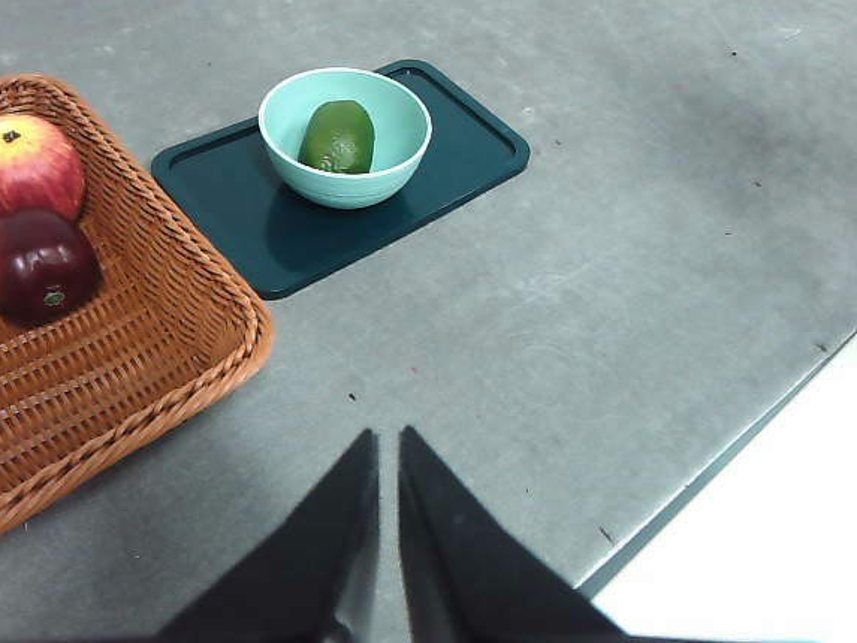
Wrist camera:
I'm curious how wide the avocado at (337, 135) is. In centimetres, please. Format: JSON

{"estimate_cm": 5.0}

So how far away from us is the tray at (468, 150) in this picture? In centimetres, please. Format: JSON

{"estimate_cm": 54.5}

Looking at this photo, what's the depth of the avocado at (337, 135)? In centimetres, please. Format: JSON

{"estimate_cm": 47.4}

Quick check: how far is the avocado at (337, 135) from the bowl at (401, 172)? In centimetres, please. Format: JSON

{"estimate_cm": 5.5}

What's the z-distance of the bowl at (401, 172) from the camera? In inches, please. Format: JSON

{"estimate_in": 18.1}

